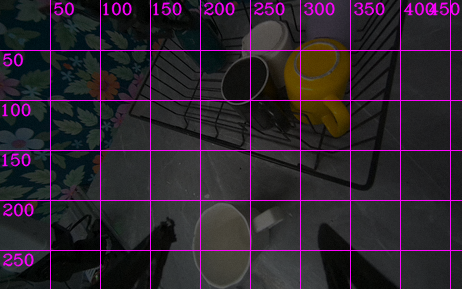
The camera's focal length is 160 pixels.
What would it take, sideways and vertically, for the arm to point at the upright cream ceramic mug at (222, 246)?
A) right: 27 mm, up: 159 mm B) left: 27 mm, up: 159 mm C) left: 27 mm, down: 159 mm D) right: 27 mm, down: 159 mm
C
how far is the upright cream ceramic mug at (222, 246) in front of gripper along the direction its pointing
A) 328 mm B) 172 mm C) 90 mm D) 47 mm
C
